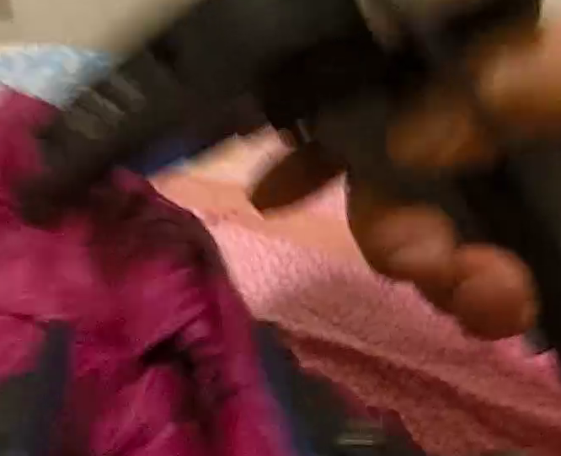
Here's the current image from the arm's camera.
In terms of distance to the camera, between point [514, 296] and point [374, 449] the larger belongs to point [514, 296].
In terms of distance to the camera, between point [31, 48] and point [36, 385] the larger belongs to point [31, 48].
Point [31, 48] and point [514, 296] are 1140 mm apart.
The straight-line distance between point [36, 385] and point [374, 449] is 60 mm.
